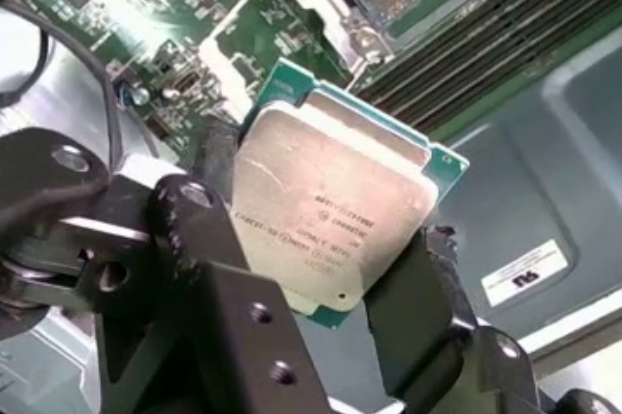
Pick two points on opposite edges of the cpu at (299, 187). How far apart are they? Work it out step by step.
Physical size ~ 4.1 cm
Opposite edges: (236, 150), (402, 247)
Size in pixels = sqrt((402 - 236)**2 + (247 - 150)**2) = 192 px
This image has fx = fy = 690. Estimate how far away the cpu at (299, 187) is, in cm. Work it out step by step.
Depth = focal length * physical size / size in pixels = 690 * 4.1 / 192 = 14.7 cm
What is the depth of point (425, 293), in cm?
13.8
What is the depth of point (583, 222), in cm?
24.5
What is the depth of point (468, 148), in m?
0.33
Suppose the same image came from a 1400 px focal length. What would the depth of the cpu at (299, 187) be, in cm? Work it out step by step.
Depth = focal length * physical size / size in pixels = 1400 * 4.1 / 192 = 29.9 cm
